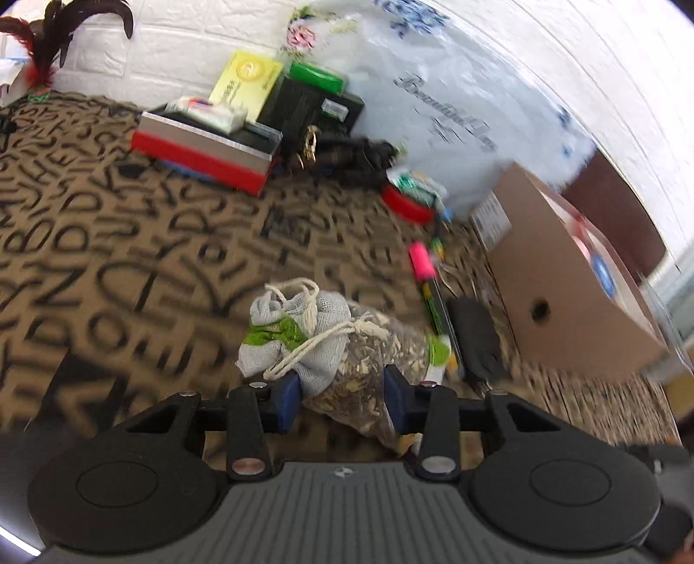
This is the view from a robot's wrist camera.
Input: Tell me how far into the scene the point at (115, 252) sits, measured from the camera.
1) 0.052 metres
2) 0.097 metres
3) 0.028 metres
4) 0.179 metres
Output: 4)
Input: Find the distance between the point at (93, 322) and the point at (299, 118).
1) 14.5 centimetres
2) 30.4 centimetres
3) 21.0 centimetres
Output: 2)
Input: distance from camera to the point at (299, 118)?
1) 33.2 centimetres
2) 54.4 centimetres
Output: 1)
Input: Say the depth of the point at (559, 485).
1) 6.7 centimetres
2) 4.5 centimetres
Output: 2)
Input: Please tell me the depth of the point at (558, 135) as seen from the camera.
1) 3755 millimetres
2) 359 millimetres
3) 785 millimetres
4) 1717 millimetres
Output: 2)
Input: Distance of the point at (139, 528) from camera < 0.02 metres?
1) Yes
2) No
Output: 2)
